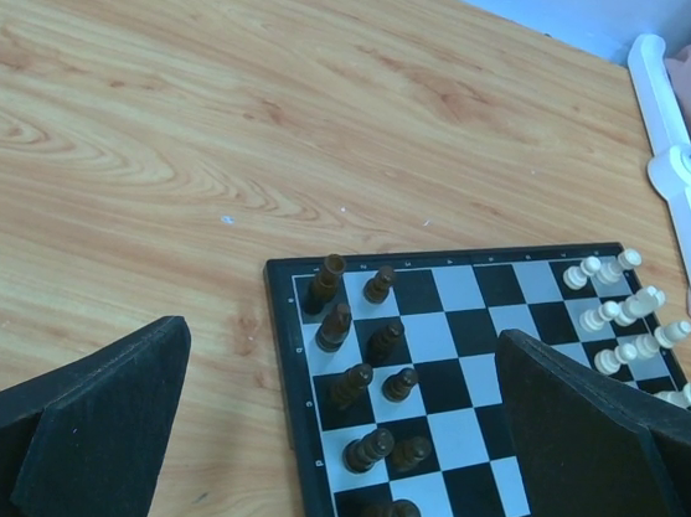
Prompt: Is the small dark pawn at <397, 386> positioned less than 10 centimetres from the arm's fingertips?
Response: nope

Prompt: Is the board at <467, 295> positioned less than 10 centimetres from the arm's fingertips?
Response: nope

